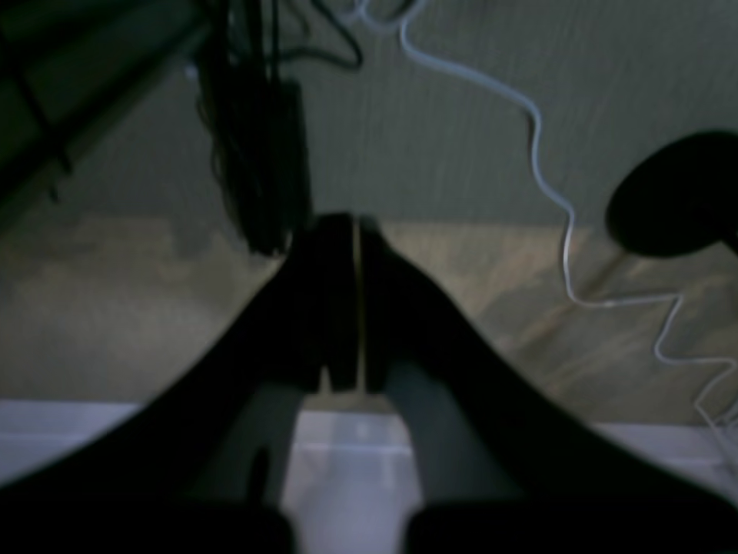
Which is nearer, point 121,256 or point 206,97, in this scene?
point 206,97

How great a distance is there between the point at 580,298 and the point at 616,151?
0.909ft

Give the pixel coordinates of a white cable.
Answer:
[553, 192]

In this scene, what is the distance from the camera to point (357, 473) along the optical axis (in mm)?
875

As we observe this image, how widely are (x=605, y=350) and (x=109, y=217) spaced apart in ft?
3.03

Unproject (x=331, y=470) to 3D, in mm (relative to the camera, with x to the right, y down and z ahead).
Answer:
(-78, 401, 870)

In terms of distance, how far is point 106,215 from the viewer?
1.994 feet

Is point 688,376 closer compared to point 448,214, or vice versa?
point 448,214

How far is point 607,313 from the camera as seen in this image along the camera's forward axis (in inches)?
31.22

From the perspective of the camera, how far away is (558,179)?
61.2cm

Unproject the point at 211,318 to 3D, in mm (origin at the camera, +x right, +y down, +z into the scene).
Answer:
(-286, 76, 751)

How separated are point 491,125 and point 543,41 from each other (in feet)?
0.35

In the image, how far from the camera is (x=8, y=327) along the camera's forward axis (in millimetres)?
747

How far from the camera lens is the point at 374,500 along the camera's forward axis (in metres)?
0.86

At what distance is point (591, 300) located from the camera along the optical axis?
2.520ft

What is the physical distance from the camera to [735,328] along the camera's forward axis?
32.65 inches

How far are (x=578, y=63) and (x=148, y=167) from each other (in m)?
0.56

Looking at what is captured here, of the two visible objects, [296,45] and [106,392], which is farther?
[106,392]
